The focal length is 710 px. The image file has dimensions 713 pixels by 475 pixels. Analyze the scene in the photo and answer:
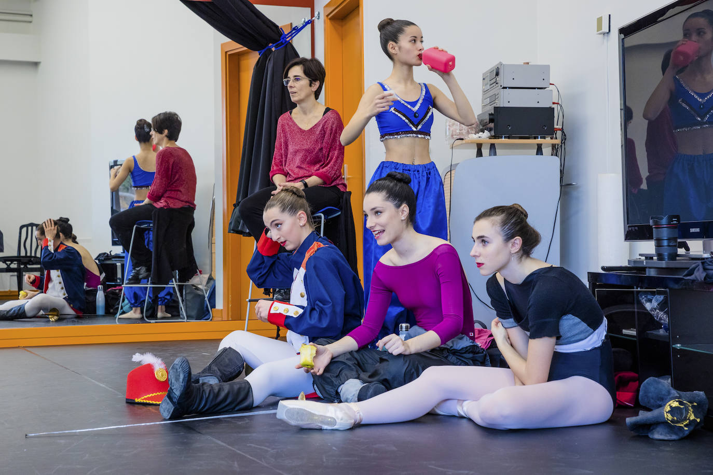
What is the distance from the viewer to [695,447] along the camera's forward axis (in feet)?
6.09

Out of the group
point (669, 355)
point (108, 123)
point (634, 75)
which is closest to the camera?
point (669, 355)

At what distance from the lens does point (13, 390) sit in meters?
2.89

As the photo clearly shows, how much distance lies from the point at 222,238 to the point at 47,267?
1133mm

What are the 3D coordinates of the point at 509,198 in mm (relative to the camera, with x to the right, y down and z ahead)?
(806, -203, 3736)

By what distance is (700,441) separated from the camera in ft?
6.34

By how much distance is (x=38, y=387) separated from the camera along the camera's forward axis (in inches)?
117

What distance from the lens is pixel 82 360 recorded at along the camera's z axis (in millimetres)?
3850

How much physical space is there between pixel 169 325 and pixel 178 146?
1221 mm

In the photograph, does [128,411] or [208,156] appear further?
[208,156]

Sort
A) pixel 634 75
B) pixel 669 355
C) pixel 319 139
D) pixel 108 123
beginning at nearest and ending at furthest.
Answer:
1. pixel 669 355
2. pixel 634 75
3. pixel 319 139
4. pixel 108 123

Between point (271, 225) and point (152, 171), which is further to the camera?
point (152, 171)

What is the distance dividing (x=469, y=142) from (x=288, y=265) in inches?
51.8

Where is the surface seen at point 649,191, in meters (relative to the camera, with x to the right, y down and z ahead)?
(1.17, -0.19, 2.84)

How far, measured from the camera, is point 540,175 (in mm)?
3764

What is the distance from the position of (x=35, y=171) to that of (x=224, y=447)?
313 cm

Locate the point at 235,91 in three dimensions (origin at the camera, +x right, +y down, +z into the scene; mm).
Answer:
(-850, -1030, 5012)

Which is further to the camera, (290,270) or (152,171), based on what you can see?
(152,171)

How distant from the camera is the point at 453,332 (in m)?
2.35

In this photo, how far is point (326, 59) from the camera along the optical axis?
4.98 metres

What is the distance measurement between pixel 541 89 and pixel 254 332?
2650 millimetres

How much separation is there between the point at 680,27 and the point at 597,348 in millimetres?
1361

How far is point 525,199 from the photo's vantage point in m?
3.77
